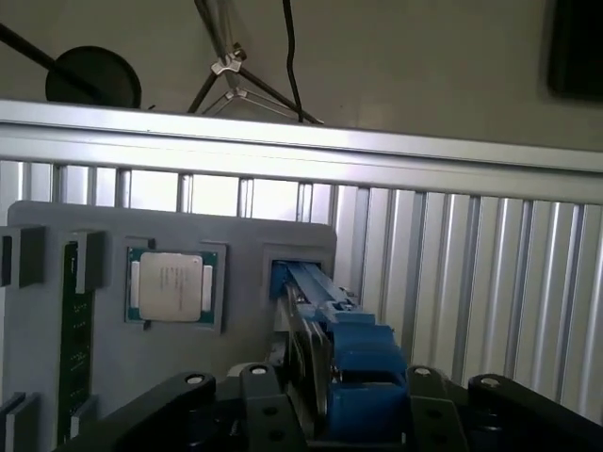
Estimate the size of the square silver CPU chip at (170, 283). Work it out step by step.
Actual size: about 4.3 cm
Opposite edges: (169, 321), (171, 253)
Apparent size = sqrt((171 - 169)^2 + (321 - 253)^2) = 68 px
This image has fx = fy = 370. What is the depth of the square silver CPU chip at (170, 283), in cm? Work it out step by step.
Distance from the camera = focal length * actual size / apparent size = 370 * 4.3 / 68 = 23.4 cm
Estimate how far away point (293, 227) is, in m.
0.242
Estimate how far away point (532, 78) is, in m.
1.107
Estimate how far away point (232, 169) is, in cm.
24.3
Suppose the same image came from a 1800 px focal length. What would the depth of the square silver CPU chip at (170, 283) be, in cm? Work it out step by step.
Distance from the camera = focal length * actual size / apparent size = 1800 * 4.3 / 68 = 113.8 cm
